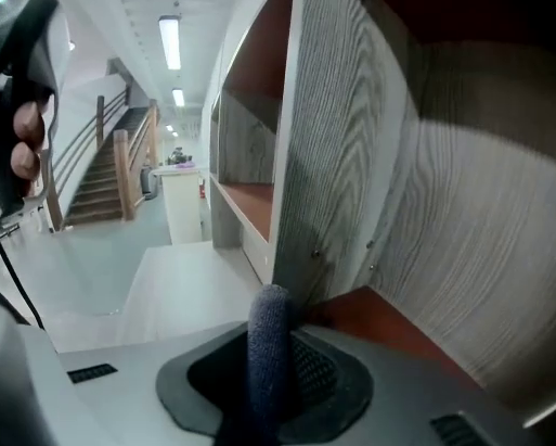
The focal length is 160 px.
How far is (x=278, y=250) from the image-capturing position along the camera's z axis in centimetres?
9.5

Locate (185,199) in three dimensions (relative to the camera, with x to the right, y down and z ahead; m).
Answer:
(-0.764, -0.211, 1.247)

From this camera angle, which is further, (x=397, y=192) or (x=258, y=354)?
(x=397, y=192)

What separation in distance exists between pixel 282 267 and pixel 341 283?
0.264ft

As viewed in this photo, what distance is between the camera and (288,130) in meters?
0.072

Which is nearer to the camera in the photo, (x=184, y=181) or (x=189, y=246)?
(x=189, y=246)

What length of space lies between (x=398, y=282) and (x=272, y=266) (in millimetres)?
144

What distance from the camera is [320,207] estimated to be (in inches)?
3.86

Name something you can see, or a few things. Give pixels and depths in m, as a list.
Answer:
- rolled dark blue cloth (268, 346): 0.072 m
- grey divider (338, 179): 0.096 m
- red floor (398, 325): 0.122 m

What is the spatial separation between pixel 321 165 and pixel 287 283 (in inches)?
3.15

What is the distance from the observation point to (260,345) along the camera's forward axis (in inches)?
2.85

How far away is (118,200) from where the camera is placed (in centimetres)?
198.0

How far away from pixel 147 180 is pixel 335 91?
11.906ft

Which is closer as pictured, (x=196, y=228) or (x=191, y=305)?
(x=191, y=305)

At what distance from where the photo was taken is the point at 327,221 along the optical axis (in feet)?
0.346

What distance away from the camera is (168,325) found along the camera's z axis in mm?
336

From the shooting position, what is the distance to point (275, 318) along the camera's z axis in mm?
78

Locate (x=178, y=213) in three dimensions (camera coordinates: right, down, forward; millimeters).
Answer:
(-844, -96, 1254)
